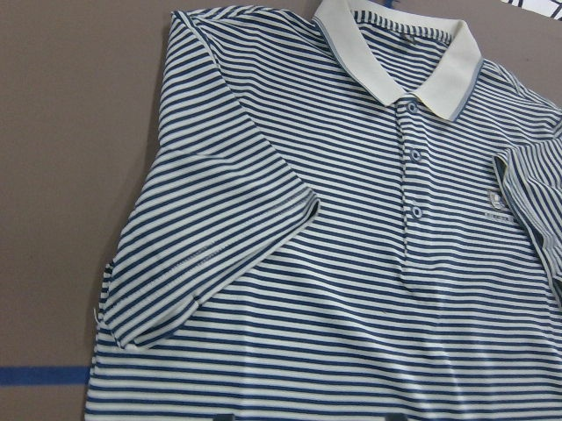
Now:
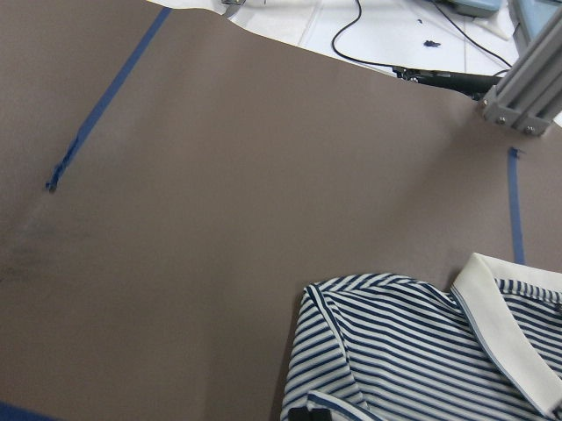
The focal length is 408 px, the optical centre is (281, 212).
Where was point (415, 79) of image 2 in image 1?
out of view
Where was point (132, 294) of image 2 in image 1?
out of view
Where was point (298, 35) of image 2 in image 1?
out of view
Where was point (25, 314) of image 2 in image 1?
out of view
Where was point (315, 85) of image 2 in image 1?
out of view
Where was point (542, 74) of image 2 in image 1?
out of view
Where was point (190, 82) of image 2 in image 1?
out of view
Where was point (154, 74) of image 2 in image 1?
out of view
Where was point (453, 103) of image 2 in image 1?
out of view
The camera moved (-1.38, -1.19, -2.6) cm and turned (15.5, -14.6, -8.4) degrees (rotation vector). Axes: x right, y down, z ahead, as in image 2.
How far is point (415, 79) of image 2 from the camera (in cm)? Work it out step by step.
Match in image 1: out of view, so can't triangulate
Depth ≈ 54.0 cm
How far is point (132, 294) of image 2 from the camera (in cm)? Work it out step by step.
Match in image 1: out of view, so can't triangulate
Depth ≈ 29.1 cm
